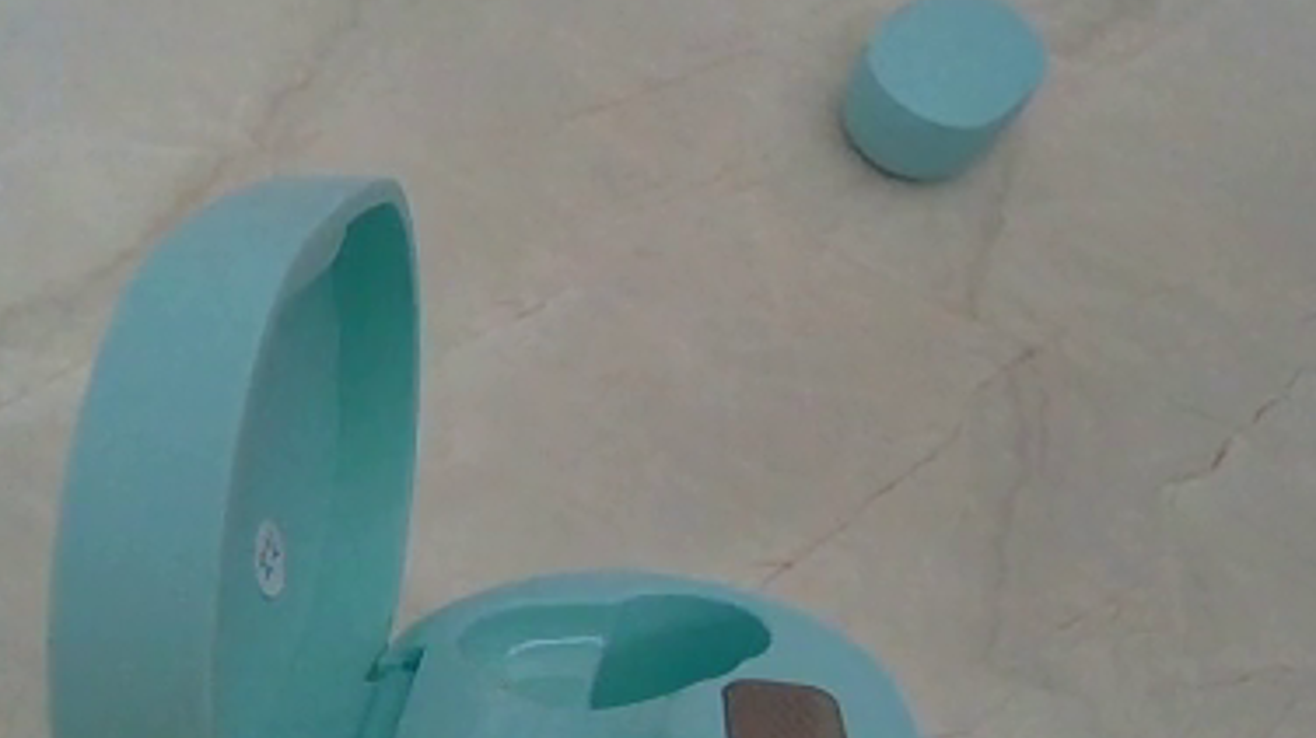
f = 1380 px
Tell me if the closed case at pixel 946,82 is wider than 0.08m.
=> No
